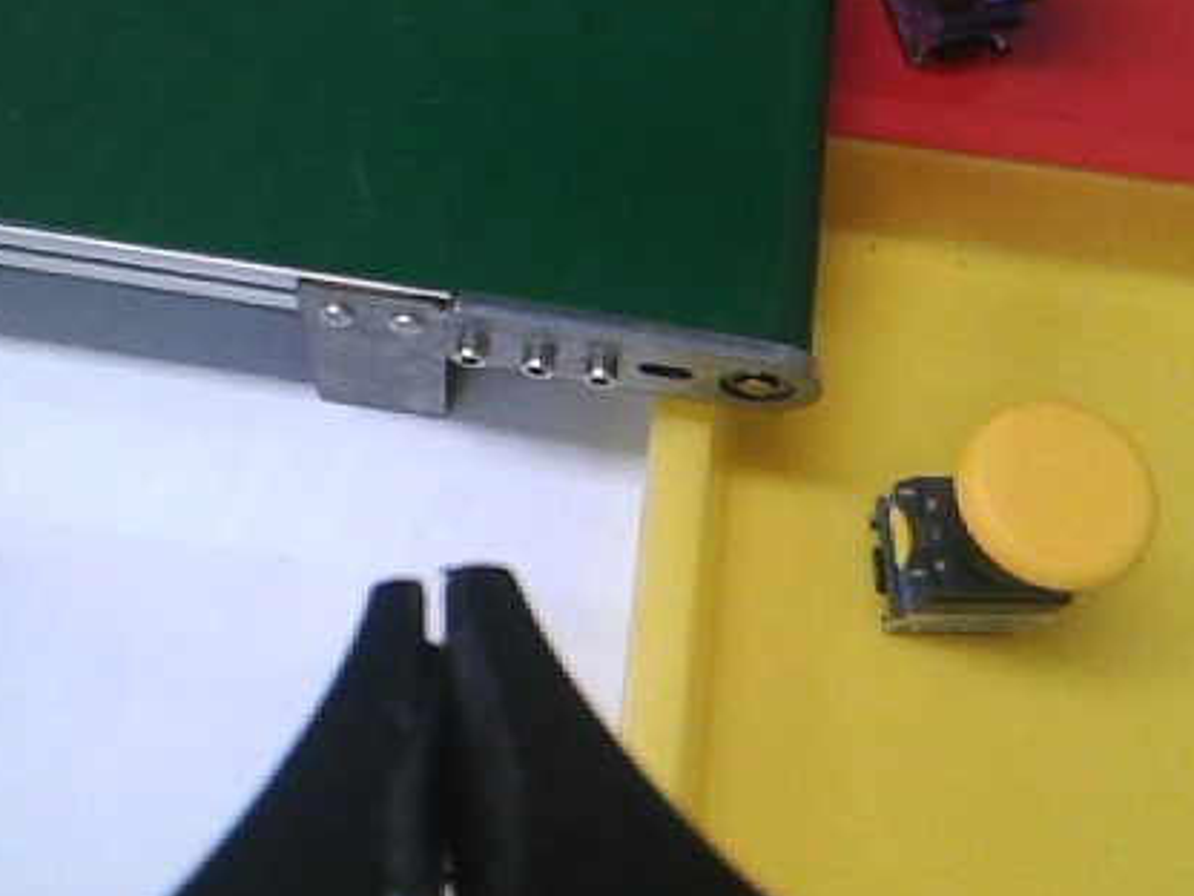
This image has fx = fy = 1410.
the location of the yellow tray at column 1086, row 819 relative to the red plastic tray at column 1189, row 47, in camera left/right, up/down, forward/back: 6.8cm to the left, 19.0cm down and 8.4cm back
the yellow-capped button at column 1054, row 489 is the destination; in depth from the camera, the red plastic tray at column 1189, row 47 goes closer
the on-screen vertical direction for getting the yellow tray at column 1086, row 819 to the yellow-capped button at column 1054, row 489 is up
